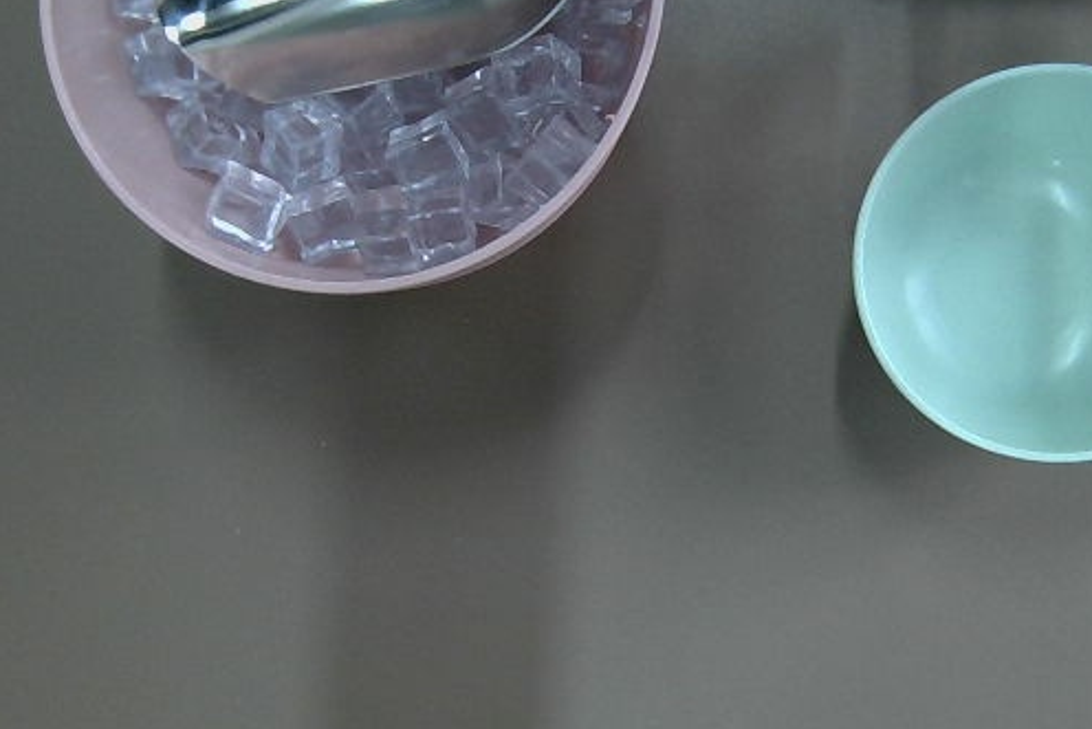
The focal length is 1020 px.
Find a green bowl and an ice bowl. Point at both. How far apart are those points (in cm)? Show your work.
Green bowl: at (1060, 254), depth ≈ 39.3 cm
Ice bowl: at (122, 133), depth ≈ 34.7 cm
Gap across the image ≈ 34.1 cm
Depth gap = 39.3 − 34.7 = 4.6 cm
Straight-line distance = √(gap across the image² + depth gap²) = √(34.1² + 4.6²) = 34.4 cm
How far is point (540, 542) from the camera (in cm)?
40.9
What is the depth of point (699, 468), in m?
0.407
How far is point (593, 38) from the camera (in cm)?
35.2
